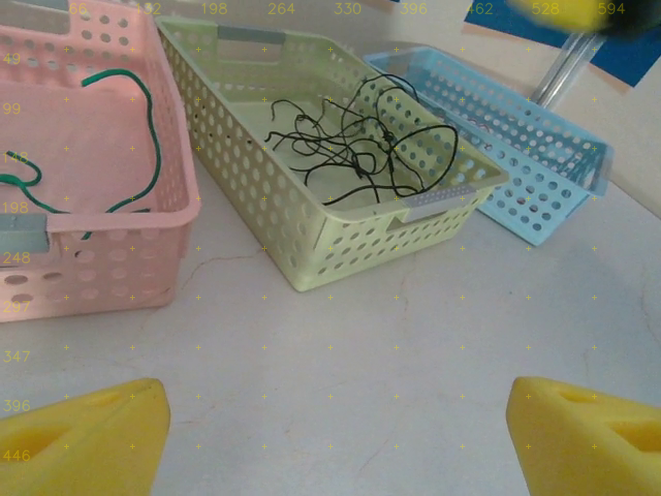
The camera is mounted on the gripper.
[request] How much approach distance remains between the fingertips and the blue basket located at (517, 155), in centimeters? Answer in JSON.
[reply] {"result_cm": 33.8}
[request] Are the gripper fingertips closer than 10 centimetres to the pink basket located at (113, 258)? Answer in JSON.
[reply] {"result": false}
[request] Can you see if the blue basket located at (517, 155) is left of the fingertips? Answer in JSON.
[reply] {"result": false}
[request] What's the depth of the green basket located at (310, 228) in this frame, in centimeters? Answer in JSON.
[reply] {"result_cm": 25.0}
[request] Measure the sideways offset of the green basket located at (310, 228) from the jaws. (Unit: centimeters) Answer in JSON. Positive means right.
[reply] {"right_cm": -1.5}
